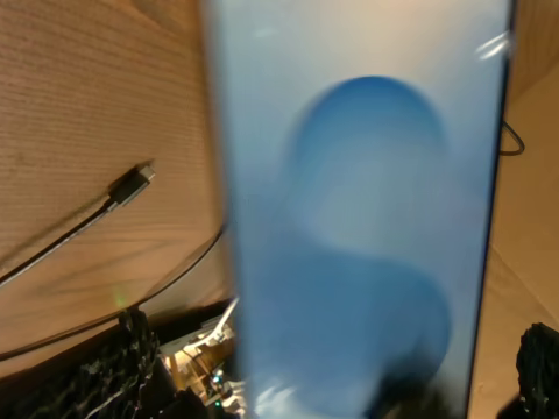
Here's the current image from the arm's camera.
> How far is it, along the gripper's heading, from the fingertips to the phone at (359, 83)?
Around 2 cm forward.
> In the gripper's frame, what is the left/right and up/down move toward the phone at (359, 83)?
The gripper should go 1 cm right and 6 cm up.
